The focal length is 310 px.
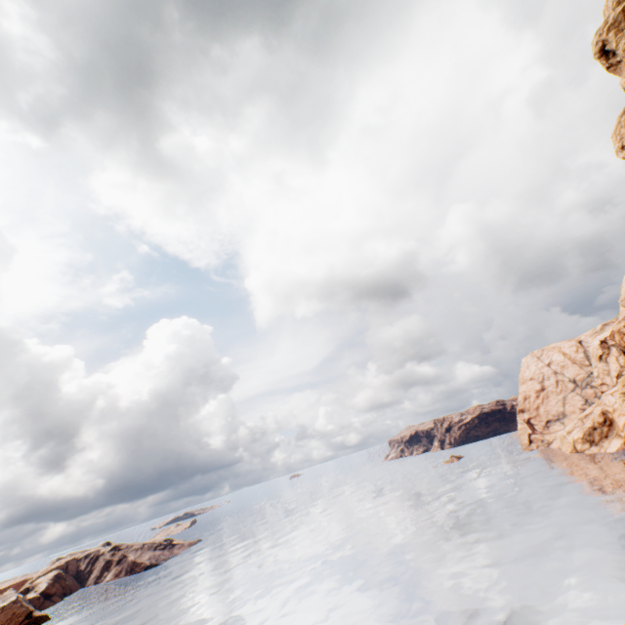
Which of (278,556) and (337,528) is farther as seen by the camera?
(337,528)

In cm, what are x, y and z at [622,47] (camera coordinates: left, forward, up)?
(-2215, 2233, 1894)

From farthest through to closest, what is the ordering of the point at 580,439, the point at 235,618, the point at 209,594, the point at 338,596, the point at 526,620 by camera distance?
the point at 580,439 → the point at 209,594 → the point at 235,618 → the point at 338,596 → the point at 526,620

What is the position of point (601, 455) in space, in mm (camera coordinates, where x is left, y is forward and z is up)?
(-62101, 67250, -30788)

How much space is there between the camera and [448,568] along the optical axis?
40.4m

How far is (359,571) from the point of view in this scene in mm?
48156

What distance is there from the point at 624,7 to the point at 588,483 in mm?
65225

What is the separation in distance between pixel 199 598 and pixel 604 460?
84182 mm

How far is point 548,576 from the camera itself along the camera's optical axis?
106ft

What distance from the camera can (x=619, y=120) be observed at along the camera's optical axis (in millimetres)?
19812

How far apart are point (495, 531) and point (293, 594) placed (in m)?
32.0

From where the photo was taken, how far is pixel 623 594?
26766 millimetres

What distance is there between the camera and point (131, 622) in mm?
57969

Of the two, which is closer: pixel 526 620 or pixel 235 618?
pixel 526 620

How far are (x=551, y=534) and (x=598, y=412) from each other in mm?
49730

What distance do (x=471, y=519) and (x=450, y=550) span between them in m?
12.4

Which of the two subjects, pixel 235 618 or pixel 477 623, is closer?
pixel 477 623

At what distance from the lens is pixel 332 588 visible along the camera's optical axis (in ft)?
149

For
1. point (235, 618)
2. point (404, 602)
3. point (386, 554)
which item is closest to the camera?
point (404, 602)

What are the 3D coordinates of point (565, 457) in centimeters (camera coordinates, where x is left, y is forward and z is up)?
(-6047, 7456, -3460)

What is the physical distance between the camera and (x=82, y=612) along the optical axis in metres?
75.1

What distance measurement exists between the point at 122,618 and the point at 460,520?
6839 centimetres

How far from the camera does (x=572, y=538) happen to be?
3806 cm
